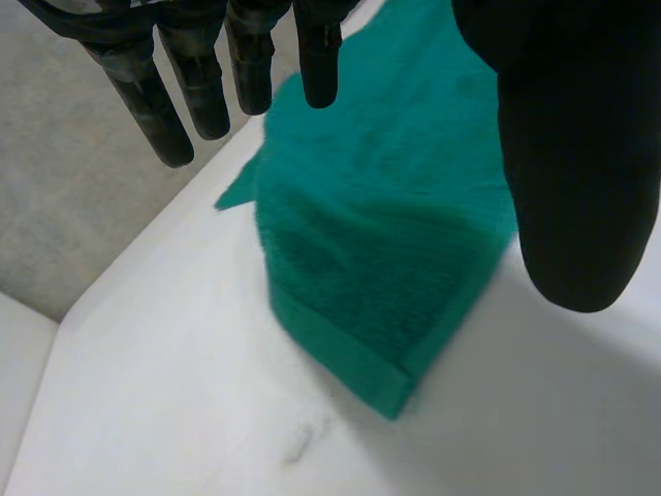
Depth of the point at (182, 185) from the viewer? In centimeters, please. Roughly 65.4 cm.
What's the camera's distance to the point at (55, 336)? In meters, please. The depth is 0.581 m.
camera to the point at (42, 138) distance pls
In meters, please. The depth is 0.559 m.
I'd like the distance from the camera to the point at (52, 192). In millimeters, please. Estimated at 583 mm.
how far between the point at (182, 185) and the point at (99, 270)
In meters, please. Straight line: 0.187 m.
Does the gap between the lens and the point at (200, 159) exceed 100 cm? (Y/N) N
